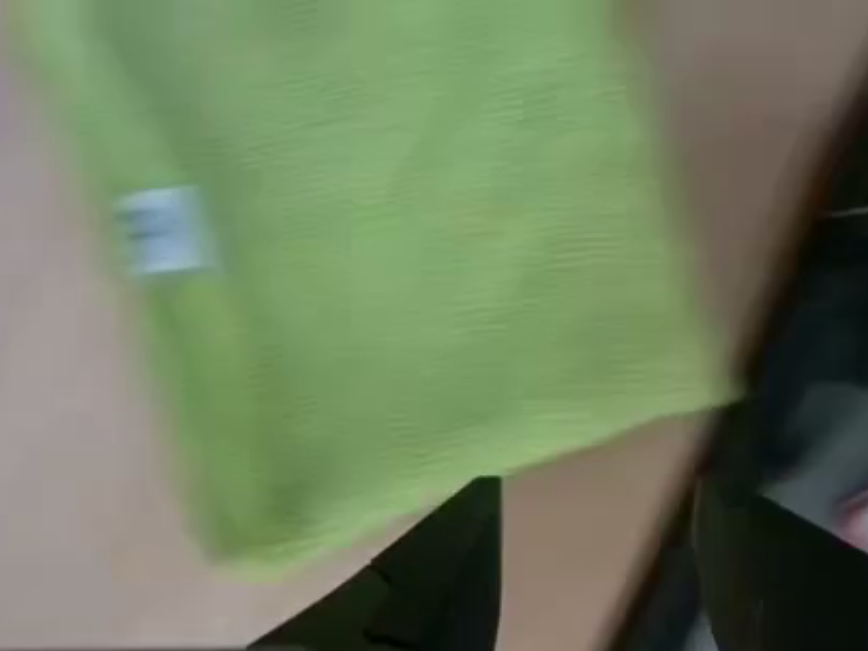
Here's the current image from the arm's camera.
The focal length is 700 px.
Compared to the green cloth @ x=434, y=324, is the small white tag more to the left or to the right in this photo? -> Left.
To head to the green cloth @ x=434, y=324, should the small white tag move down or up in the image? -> Down.
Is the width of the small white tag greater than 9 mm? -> Yes.
